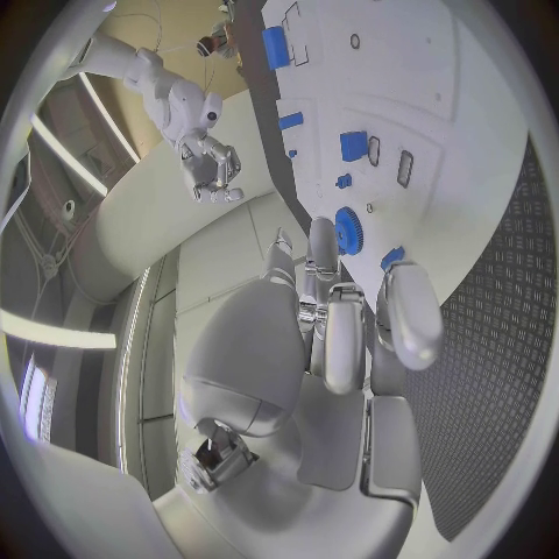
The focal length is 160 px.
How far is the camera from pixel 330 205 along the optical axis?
0.849 ft

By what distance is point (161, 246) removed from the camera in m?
1.460

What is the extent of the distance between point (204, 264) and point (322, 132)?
145.5 cm

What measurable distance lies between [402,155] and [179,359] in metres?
1.411

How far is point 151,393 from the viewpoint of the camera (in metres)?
1.288

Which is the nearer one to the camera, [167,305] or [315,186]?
[315,186]

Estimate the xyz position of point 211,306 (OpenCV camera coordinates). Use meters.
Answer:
(-0.566, 0.158, 1.180)

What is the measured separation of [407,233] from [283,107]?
0.933ft

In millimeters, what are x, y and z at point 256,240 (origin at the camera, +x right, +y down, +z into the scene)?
(-232, -301, 1394)

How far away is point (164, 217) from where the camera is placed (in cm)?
126.8

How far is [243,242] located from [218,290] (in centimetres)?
42.5

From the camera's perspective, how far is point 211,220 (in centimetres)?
161.3

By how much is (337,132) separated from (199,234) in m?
1.793

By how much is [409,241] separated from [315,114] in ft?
0.593

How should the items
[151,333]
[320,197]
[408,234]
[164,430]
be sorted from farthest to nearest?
1. [151,333]
2. [164,430]
3. [320,197]
4. [408,234]

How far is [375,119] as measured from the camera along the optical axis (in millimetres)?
94

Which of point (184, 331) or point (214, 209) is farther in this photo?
point (214, 209)

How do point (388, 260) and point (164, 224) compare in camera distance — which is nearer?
point (388, 260)

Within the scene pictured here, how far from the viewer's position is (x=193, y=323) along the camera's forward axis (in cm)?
114.4

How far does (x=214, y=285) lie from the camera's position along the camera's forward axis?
1263 millimetres

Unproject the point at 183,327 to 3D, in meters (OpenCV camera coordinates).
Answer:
(-0.820, 0.303, 1.140)

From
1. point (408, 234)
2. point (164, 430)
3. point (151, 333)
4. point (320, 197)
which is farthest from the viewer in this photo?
point (151, 333)

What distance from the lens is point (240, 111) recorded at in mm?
1075
